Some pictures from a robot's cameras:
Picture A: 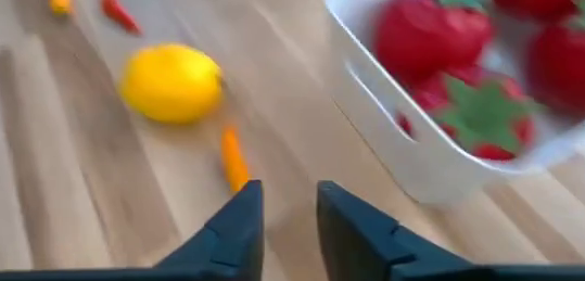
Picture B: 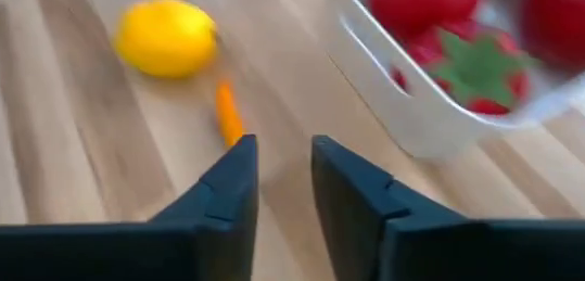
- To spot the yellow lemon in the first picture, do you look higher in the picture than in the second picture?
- no
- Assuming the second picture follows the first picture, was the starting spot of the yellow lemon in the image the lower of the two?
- yes
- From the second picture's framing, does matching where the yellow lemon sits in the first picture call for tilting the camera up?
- yes
